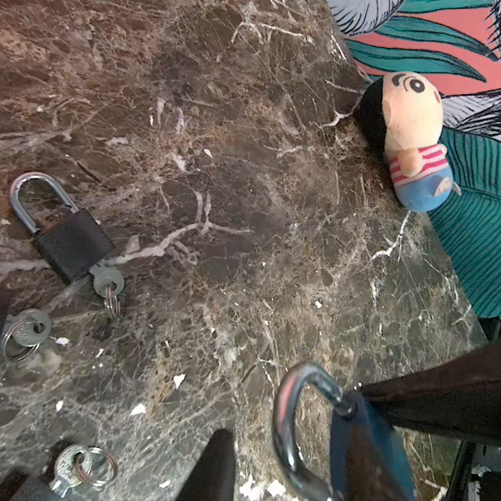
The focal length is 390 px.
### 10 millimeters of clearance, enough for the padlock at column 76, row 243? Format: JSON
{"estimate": false}

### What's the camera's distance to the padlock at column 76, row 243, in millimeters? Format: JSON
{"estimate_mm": 211}

